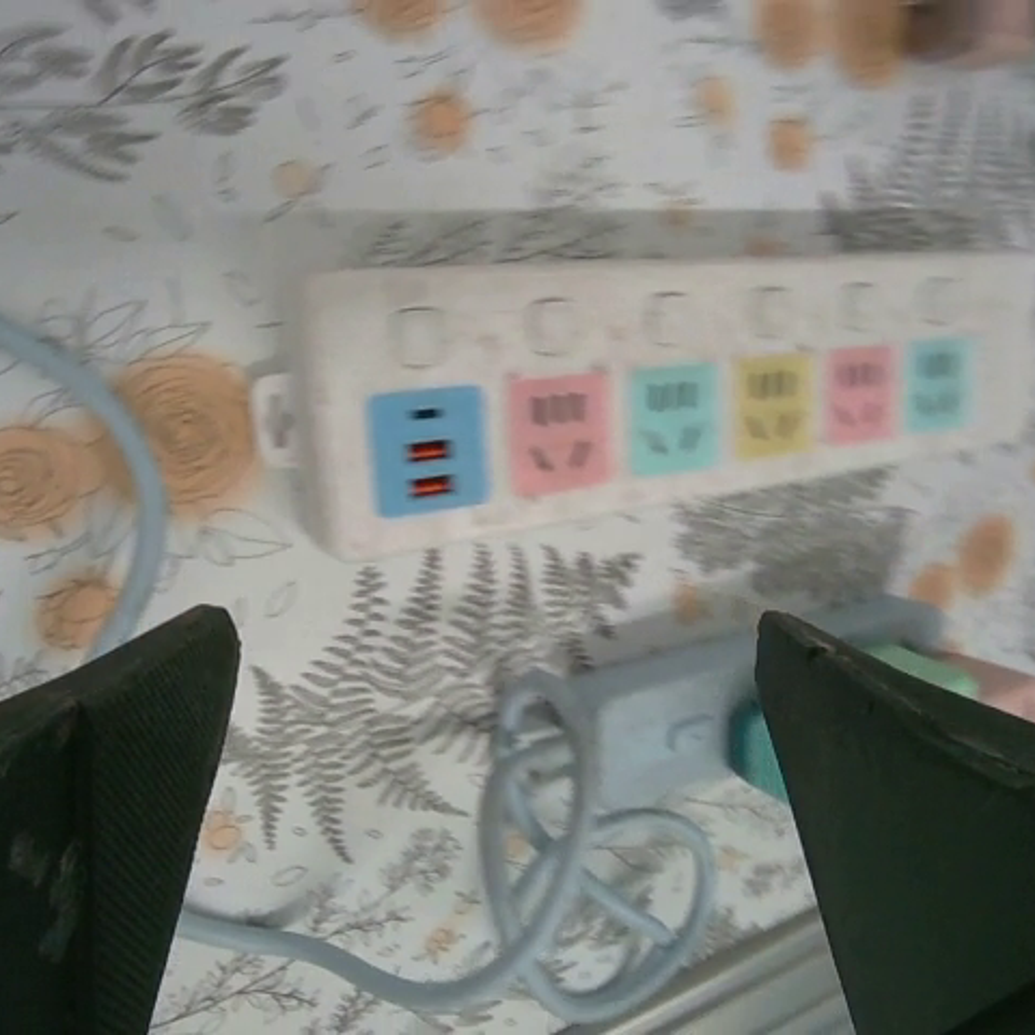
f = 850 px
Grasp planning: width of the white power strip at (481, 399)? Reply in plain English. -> The breadth of the white power strip at (481, 399) is about 2.9 in.
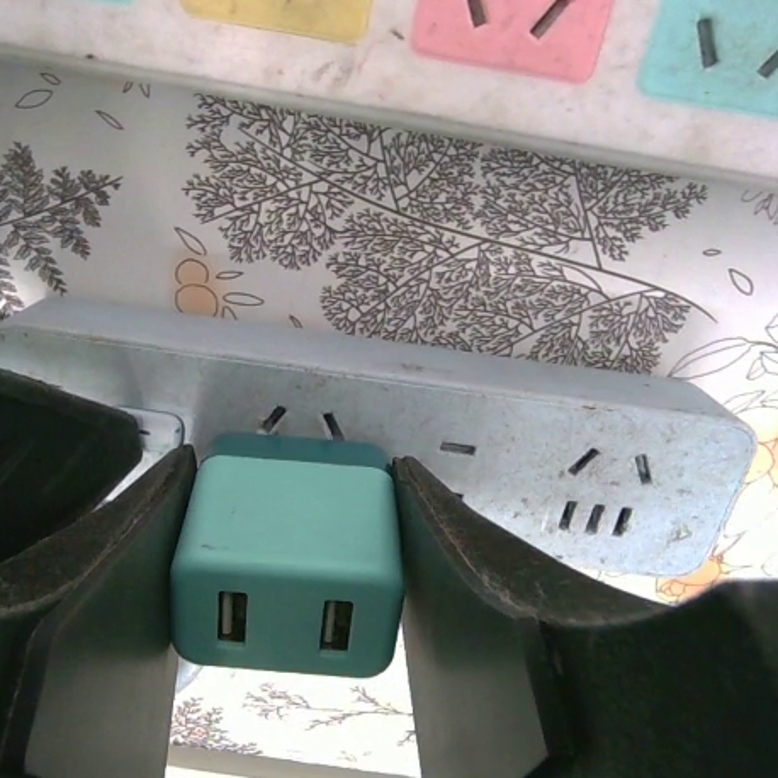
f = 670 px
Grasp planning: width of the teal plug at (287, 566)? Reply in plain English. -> The breadth of the teal plug at (287, 566) is about 1.5 in.
